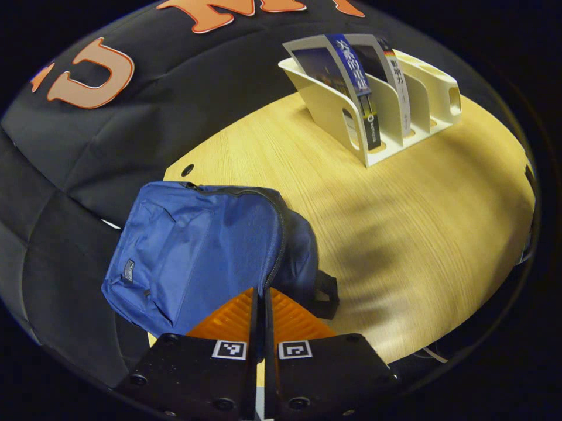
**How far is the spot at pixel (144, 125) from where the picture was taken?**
Its depth is about 17.1 in.

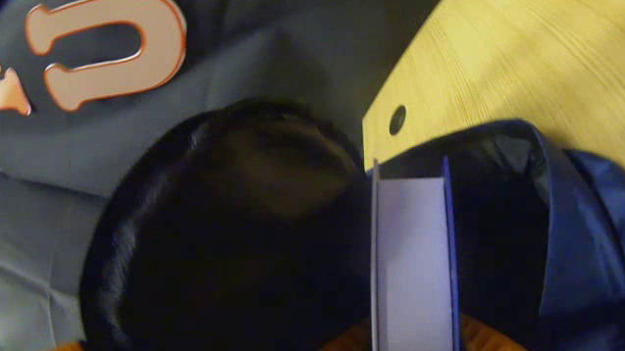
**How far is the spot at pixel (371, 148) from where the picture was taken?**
Its depth is about 27.3 in.

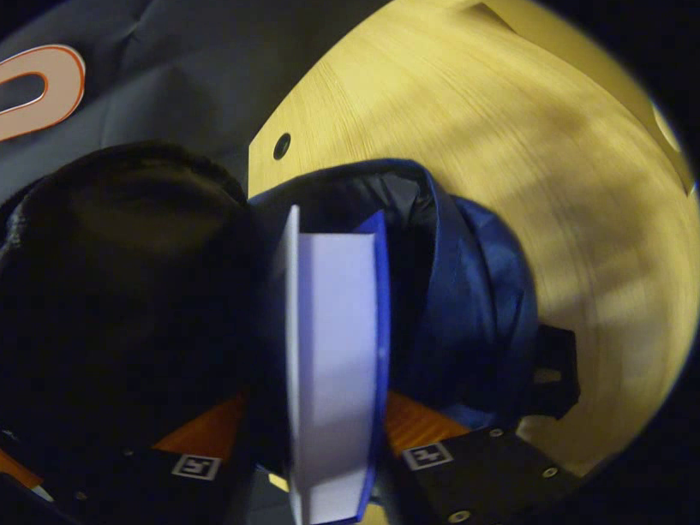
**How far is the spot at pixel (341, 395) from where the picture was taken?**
Its depth is about 3.4 in.

